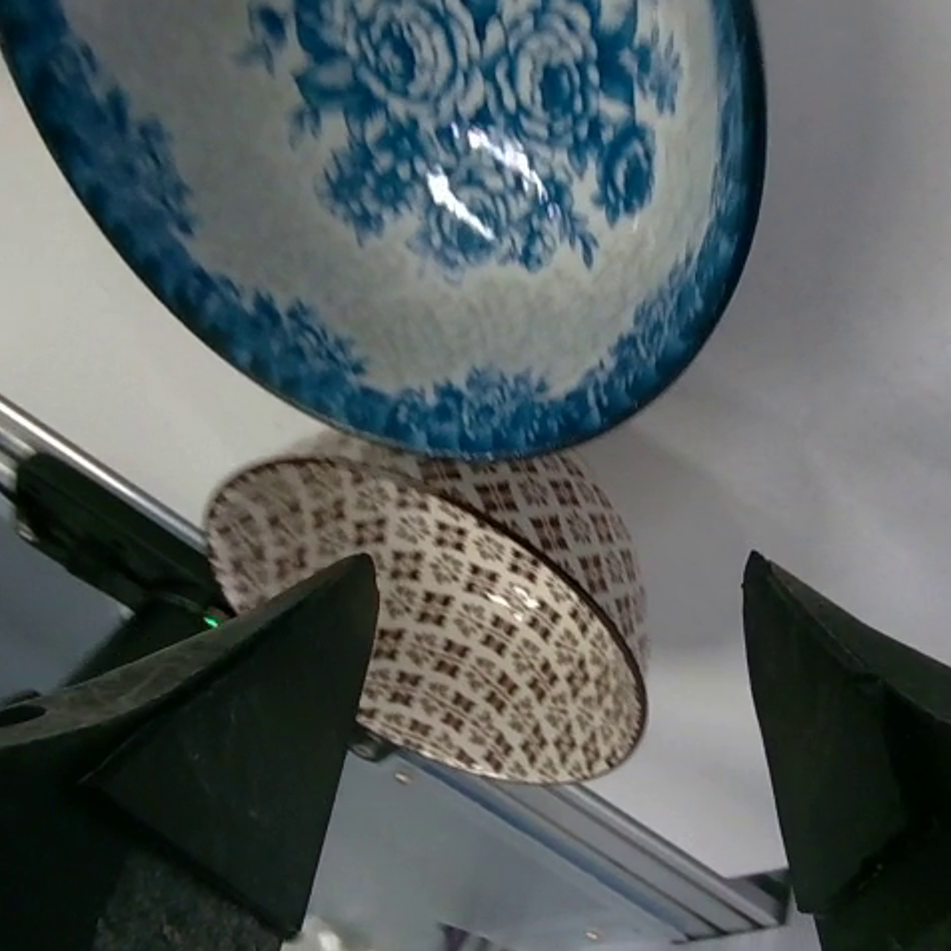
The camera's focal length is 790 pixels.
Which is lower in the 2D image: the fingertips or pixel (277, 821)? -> pixel (277, 821)
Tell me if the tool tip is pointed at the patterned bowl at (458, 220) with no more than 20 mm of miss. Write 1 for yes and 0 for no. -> 0
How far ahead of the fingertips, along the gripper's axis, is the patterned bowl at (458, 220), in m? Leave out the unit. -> 0.062
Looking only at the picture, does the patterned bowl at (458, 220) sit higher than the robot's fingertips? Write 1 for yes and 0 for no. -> 1
